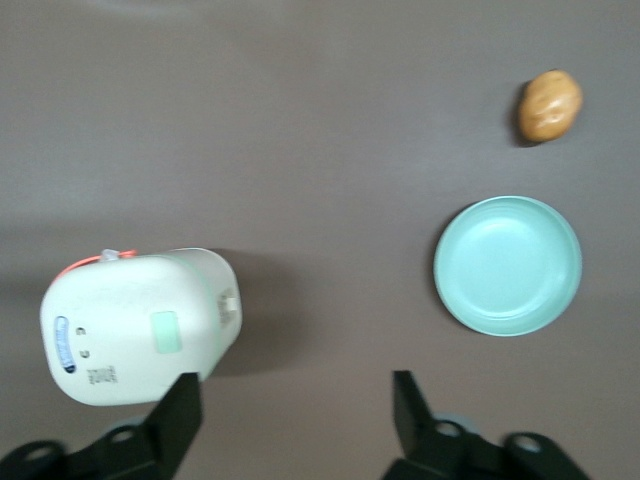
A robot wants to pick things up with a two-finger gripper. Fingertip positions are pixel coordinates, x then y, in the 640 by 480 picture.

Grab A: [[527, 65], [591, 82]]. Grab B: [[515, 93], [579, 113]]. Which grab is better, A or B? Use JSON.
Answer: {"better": "B", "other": "slips"}

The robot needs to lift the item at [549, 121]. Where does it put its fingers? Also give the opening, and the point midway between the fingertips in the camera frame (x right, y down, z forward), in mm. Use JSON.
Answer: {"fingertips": [[513, 101], [577, 117]], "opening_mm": 88, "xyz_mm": [299, -179, 518]}

